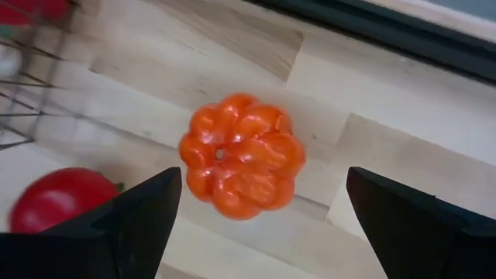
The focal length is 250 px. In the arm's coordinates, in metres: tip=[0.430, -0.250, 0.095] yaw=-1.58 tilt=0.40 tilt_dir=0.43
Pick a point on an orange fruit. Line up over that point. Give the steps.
Orange fruit: pixel (242, 155)
Where the gripper would land: (275, 170)
Gap right in the picture ≈ -0.019 m
Gap up in the picture ≈ 0.009 m
Picture right, in the arm's axes = (cos(yaw), sin(yaw)) = (cos(-1.58), sin(-1.58)) = (-0.009, -1.000)
Picture up, in the arm's axes = (-sin(yaw), cos(yaw)) = (1.000, -0.009)
Move = gap right × picture right + gap up × picture up = -0.019 × (-0.009, -1.000) + 0.009 × (1.000, -0.009) = (0.009, 0.019) m
New position = tip + move = (0.430, -0.250) + (0.009, 0.019) = (0.439, -0.231) m
Distance to move = √(0.009² + 0.019²) = 0.021 m
Lined up before moving (within 0.02 m)? 0.021 ≥ 0.02, so no
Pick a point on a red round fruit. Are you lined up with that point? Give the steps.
Red round fruit: pixel (57, 199)
Where the gripper would land: (275, 170)
Gap right in the picture ≈ -0.143 m
Gap up in the picture ≈ -0.023 m
Picture right, in the arm's axes = (cos(yaw), sin(yaw)) = (cos(-1.58), sin(-1.58)) = (-0.009, -1.000)
Picture up, in the arm's axes = (-sin(yaw), cos(yaw)) = (1.000, -0.009)
Move = gap right × picture right + gap up × picture up = -0.143 × (-0.009, -1.000) + (-0.023) × (1.000, -0.009) = (-0.022, 0.143) m
New position = tip + move = (0.430, -0.250) + (-0.022, 0.143) = (0.408, -0.107) m
Distance to move = √((-0.022)² + 0.143²) = 0.145 m
Lined up (within 0.02 m)? 0.145 ≥ 0.02, so no
